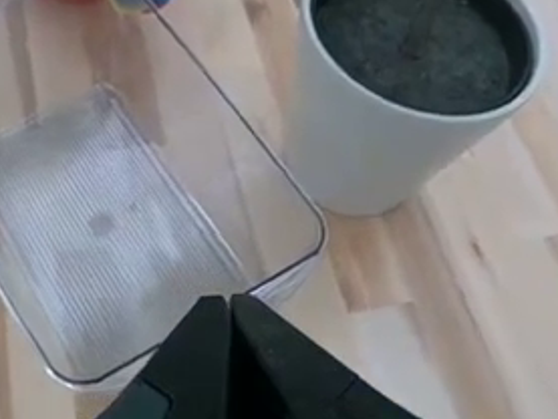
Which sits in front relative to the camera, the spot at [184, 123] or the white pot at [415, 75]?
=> the white pot at [415, 75]
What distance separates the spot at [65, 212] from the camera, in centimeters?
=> 42.0 cm
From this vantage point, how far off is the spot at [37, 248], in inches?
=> 15.9 in
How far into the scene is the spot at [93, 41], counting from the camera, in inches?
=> 19.5 in
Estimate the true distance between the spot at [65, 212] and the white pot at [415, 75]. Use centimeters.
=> 23.1 cm
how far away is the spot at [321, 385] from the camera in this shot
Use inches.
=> 2.9 in
